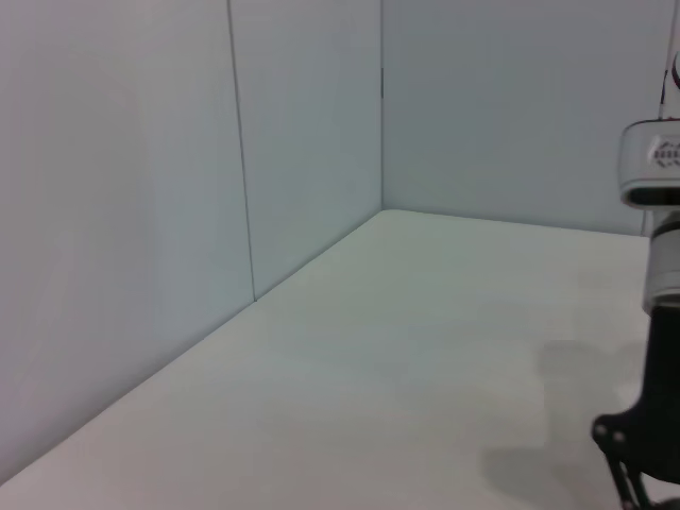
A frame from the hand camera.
[INFO] camera range to the spot at <409, 177>: 41.9 inches
[INFO] estimated depth of the spot at <82, 250>: 21.3 inches
[INFO] the spot at <385, 338>-the spot at <368, 129> closer to camera: the spot at <385, 338>
[INFO] the spot at <366, 199> depth (from camera): 40.9 inches
